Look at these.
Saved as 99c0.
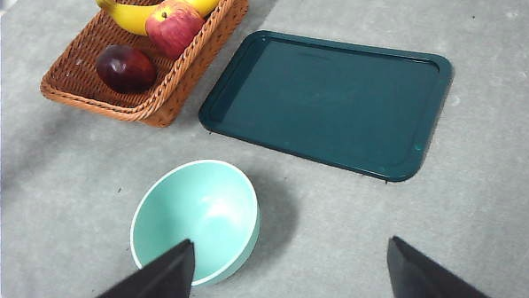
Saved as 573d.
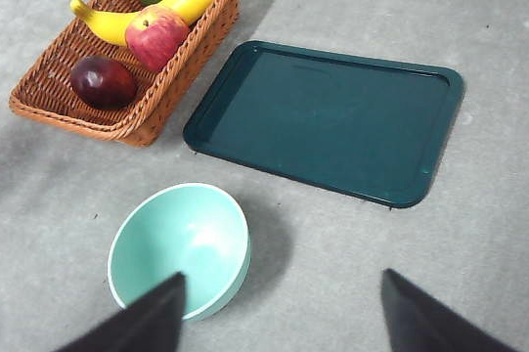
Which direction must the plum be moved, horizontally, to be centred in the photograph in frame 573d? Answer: right
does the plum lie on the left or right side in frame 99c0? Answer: left
